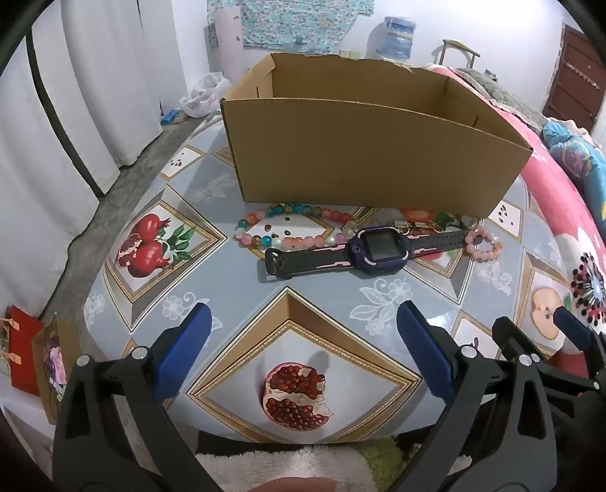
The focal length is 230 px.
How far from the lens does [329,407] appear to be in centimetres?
13.7

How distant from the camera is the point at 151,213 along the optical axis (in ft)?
0.763

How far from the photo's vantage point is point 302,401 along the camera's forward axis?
0.141 metres

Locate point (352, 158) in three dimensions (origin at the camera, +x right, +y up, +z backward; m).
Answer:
(0.040, 0.070, -0.182)

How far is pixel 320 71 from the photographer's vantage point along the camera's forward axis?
11.28 inches

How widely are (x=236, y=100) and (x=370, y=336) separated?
203 mm

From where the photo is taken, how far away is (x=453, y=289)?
18.0 centimetres

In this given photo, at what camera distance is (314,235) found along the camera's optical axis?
21.5 cm

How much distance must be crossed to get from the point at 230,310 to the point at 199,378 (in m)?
0.063

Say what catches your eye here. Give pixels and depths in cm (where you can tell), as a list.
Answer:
- multicoloured bead bracelet [292, 227]
- table [235, 303]: 17.7 cm
- open cardboard box [371, 159]: 18.1 cm
- gold charms [403, 226]: 22.1 cm
- dark purple smartwatch [373, 248]: 18.9 cm

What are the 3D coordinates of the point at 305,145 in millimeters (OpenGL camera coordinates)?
(1, 77, -174)

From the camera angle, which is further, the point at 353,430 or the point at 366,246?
the point at 366,246

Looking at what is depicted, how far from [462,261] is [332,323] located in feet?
0.488

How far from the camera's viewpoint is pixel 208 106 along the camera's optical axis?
1280mm

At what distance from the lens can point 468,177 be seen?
0.598 feet

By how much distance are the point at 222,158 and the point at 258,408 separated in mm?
288

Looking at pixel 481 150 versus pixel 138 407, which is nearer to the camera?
pixel 138 407

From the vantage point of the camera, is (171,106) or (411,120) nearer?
(411,120)
